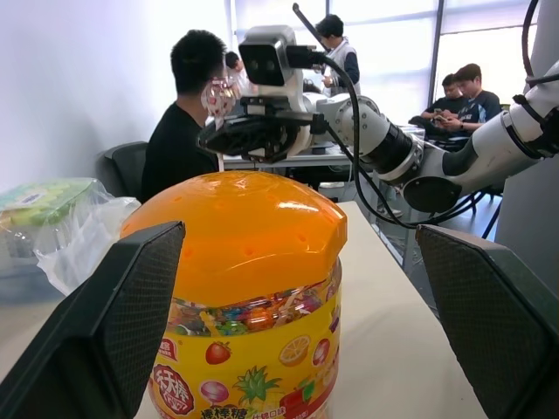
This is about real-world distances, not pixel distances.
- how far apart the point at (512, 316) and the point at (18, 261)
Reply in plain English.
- The distance separating the point at (512, 316) and the point at (18, 261) is roughly 20.9 inches.
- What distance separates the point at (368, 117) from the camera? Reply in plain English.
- The picture puts the point at (368, 117) at a depth of 14.8 inches.
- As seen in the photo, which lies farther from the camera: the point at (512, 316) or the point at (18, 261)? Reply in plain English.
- Of the point at (512, 316) and the point at (18, 261), the one sitting further away is the point at (18, 261).
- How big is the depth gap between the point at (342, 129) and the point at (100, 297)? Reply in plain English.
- The additional distance from the camera to the point at (342, 129), beyond the point at (100, 297), is 12.9 inches.
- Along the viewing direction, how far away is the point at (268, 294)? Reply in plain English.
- The range from the camera to the point at (268, 294) is 6.4 inches.
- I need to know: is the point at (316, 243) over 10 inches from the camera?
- no
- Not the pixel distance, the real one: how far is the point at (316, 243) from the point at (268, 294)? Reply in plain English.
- As the crow flies, the point at (316, 243) to the point at (268, 294) is 1.3 inches.
